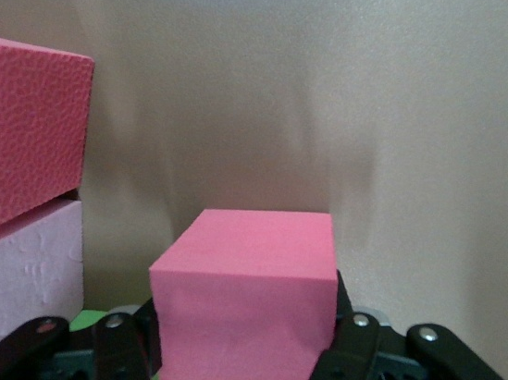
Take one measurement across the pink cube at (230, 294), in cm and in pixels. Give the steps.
Real size ≈ 5.8 cm
Opposite edges: (154, 294), (336, 294)
Size in pixels = 336 - 154 = 182 px
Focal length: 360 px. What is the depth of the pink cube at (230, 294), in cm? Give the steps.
Distance = focal length * real size / size in pixels = 360 * 5.8 / 182 = 11.5 cm
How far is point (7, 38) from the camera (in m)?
0.157
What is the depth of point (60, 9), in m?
0.153
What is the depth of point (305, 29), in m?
0.151
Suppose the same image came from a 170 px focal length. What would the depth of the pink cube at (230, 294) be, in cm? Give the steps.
Distance = focal length * real size / size in pixels = 170 * 5.8 / 182 = 5.4 cm
